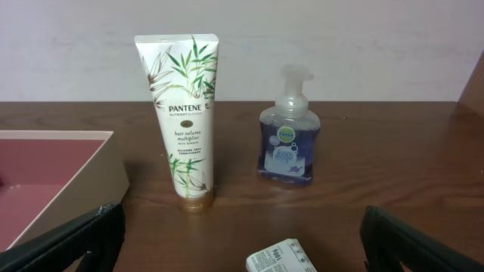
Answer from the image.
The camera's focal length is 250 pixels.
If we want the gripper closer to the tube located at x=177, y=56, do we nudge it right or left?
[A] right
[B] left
[B] left
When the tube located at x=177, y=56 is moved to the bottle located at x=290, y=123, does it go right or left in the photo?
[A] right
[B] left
[A] right
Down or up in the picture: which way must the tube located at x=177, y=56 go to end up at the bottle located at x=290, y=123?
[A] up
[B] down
[B] down
